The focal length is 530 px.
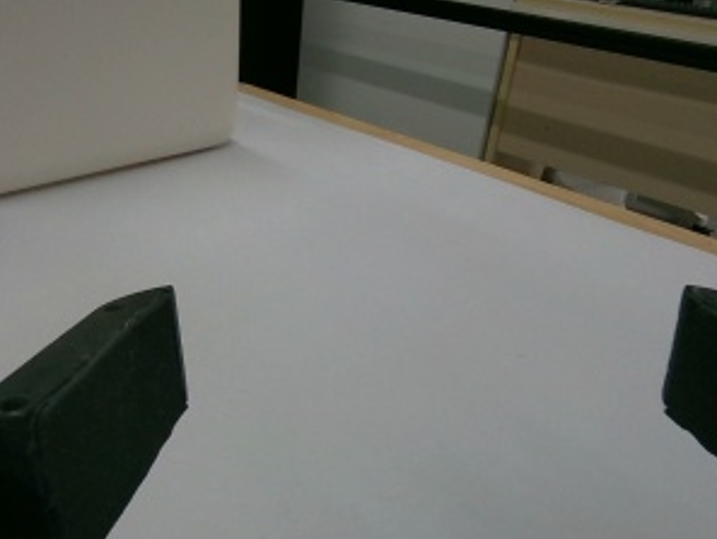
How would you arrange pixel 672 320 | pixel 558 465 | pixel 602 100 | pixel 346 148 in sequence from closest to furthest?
pixel 558 465
pixel 672 320
pixel 346 148
pixel 602 100

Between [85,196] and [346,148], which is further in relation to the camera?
[346,148]

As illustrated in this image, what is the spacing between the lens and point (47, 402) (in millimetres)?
62

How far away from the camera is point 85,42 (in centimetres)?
33.9

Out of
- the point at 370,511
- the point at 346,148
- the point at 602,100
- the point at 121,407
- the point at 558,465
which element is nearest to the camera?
the point at 121,407

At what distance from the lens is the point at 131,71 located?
37.0cm

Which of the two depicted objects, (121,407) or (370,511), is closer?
(121,407)

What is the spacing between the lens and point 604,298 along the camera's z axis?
12.14 inches

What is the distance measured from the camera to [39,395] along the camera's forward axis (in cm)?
6.2

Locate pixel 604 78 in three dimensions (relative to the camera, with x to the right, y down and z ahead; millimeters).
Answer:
(623, -482, 1299)

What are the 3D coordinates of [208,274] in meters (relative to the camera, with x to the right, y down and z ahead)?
(-0.082, 0.003, 0.294)

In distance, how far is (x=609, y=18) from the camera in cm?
120.6

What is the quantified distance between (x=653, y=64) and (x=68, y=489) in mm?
1466

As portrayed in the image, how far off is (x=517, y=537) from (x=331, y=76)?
5.859ft

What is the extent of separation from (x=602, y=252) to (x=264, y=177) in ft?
0.85

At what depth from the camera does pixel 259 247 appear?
323mm

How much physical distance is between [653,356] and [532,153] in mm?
1336

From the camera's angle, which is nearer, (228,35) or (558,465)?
(558,465)

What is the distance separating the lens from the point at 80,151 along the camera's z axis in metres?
0.37

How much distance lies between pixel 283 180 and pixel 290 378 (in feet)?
0.74

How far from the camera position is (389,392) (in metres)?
0.23

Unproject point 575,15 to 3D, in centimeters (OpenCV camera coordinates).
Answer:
(52.7, -61.5, 124.9)

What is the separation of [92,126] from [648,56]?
3.222 ft
